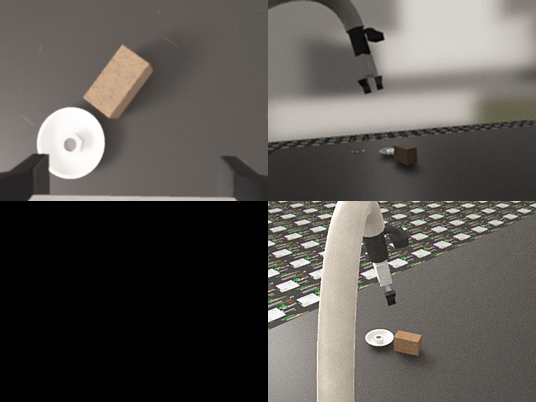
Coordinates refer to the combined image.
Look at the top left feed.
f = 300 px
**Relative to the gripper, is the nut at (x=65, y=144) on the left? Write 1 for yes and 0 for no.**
1

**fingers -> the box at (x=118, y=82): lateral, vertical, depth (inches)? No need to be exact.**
left: 1in, then up: 1in, then forward: 7in

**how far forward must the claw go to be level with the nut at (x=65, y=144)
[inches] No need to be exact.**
approx. 9in

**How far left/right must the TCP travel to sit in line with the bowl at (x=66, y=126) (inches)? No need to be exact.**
left: 3in

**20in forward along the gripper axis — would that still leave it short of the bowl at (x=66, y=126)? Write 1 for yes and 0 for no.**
0

